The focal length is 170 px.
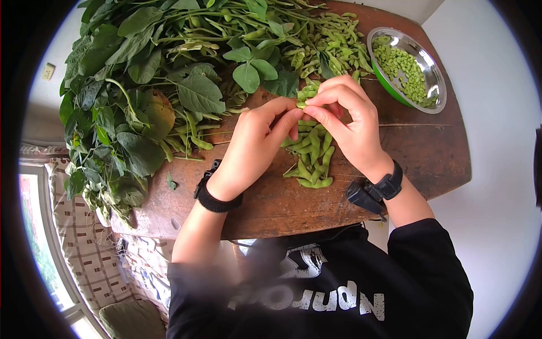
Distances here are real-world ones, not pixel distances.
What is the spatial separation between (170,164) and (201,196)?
0.165 meters

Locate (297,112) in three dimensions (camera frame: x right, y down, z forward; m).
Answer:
(0.017, -0.067, 0.200)

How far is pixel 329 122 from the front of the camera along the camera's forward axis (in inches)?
7.62

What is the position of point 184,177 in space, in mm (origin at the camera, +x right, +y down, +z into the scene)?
(-189, 17, 295)

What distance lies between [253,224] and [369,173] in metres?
0.206

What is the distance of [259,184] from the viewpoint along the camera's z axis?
293mm

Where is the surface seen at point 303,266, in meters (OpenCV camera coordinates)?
(0.036, 0.177, 0.276)

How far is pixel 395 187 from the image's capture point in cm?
21.1

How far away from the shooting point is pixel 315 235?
0.388 m

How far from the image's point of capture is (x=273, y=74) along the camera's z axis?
0.243 meters

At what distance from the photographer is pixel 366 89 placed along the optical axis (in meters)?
0.299

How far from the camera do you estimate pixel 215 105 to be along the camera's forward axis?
25.8 cm

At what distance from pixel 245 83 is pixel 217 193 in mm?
175

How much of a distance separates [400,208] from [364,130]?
159mm

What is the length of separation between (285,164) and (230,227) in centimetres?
15.1

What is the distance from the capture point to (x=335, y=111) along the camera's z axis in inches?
8.21

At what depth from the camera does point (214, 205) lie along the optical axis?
0.635 feet

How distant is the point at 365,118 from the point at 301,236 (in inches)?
12.58

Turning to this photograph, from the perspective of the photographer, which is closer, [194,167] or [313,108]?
[313,108]
